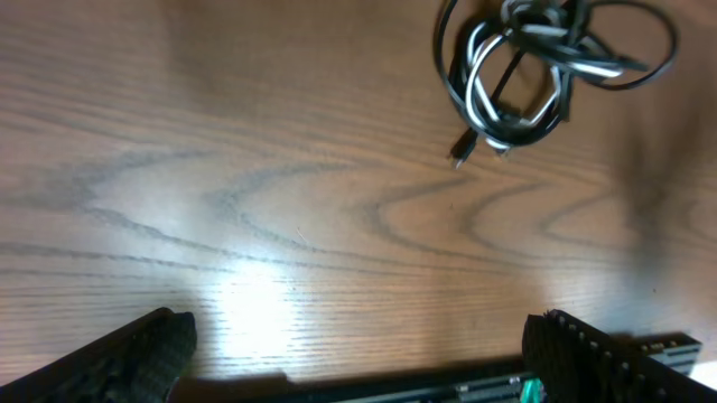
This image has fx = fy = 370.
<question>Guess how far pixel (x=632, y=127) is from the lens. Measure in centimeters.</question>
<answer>38.1 centimeters</answer>
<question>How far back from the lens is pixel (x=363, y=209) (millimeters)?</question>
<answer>297 millimeters</answer>
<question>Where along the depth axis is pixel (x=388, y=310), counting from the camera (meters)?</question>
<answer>0.334 meters</answer>
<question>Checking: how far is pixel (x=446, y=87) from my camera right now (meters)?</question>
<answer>0.293 meters</answer>
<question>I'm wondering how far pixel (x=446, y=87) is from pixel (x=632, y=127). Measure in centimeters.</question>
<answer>23.6 centimeters</answer>
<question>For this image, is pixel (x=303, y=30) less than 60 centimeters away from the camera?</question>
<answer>Yes</answer>
